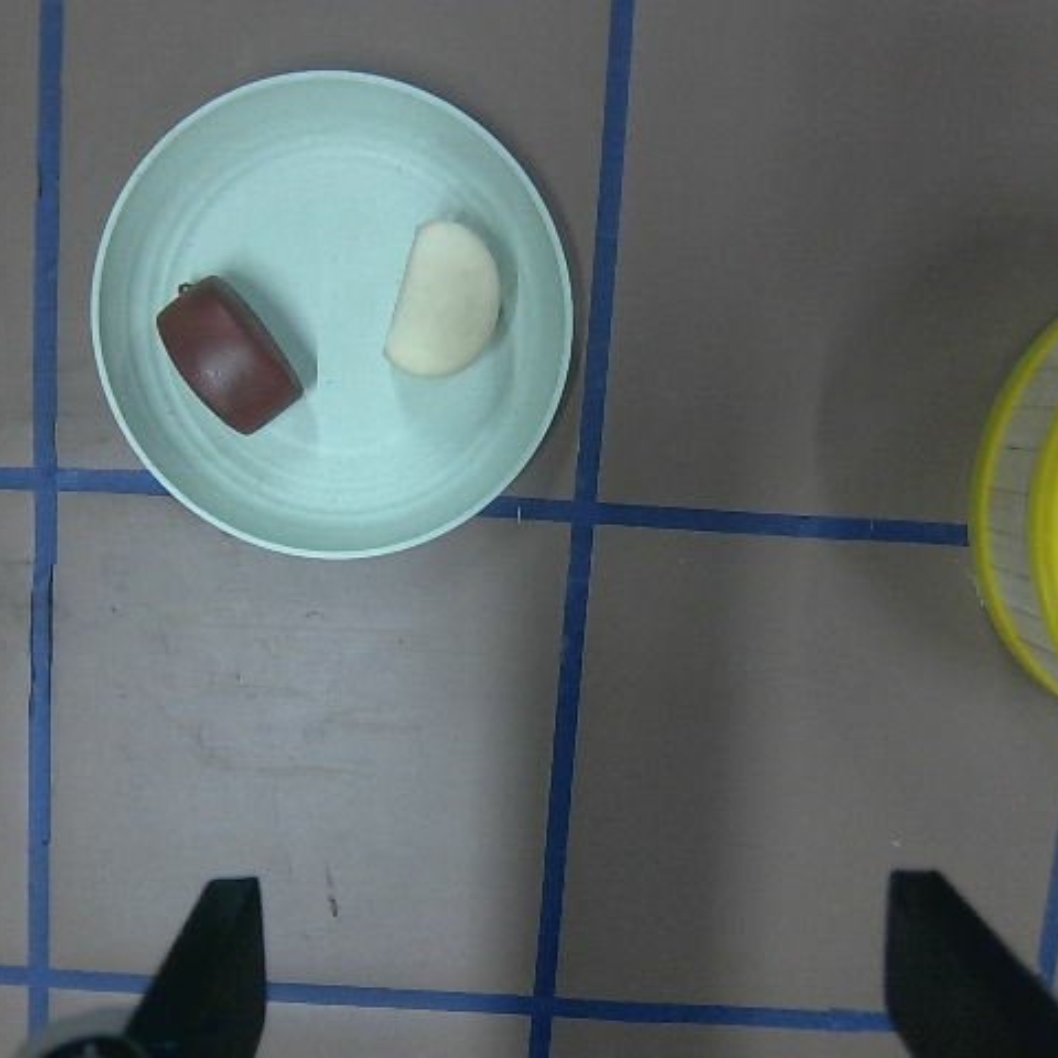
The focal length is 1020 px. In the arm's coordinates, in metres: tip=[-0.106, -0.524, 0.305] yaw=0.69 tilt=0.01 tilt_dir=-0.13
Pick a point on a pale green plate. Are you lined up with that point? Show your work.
Pale green plate: pixel (294, 188)
Spot straight below the gripper: (512, 582)
Error right in the picture ≈ -0.094 m
Error up in the picture ≈ 0.175 m
Picture right, in the arm's axes = (cos(yaw), sin(yaw)) = (cos(0.69), sin(0.69)) = (0.771, 0.637)
Picture up, in the arm's axes = (-sin(yaw), cos(yaw)) = (-0.637, 0.771)
Move = error right · picture right + error up · picture up = -0.094 · (0.771, 0.637) + 0.175 · (-0.637, 0.771) = (-0.184, 0.075) m
New position = tip + move = (-0.106, -0.524) + (-0.184, 0.075) = (-0.290, -0.449) m
Distance to move = √((-0.184)² + 0.075²) = 0.199 m
Lined up (within 0.02 m)? 0.199 ≥ 0.02, so no
